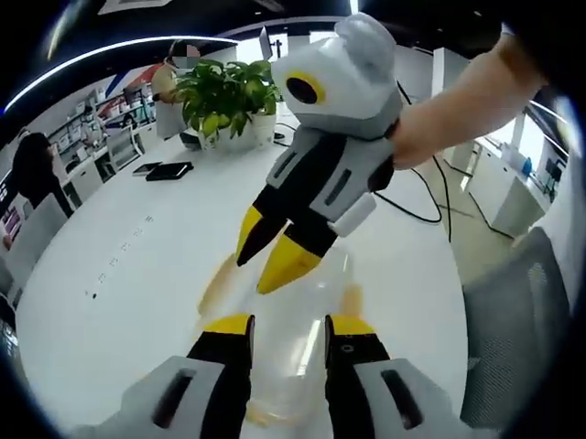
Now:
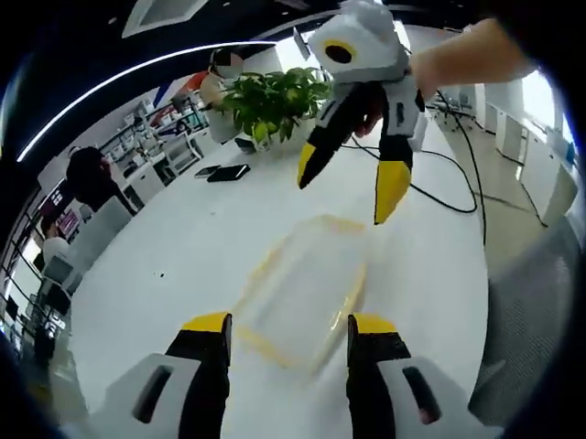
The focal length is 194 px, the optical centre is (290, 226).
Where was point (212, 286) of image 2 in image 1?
[154, 312]
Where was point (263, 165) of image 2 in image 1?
[207, 163]
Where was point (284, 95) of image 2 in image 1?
[242, 88]
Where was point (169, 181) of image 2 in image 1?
[108, 178]
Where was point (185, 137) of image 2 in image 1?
[130, 132]
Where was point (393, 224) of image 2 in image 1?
[360, 234]
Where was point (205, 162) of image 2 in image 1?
[146, 158]
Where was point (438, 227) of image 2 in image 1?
[407, 237]
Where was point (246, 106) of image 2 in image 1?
[199, 96]
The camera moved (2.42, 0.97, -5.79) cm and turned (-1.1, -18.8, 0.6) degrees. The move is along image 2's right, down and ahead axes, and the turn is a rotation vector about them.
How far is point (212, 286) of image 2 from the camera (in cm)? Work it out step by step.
In image 1: (154, 312)
Lens distortion: too large to triangulate
Depth ~ 30.5 cm
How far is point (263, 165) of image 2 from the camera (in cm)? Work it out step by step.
In image 1: (207, 163)
Lens distortion: too large to triangulate
Depth ~ 62.2 cm
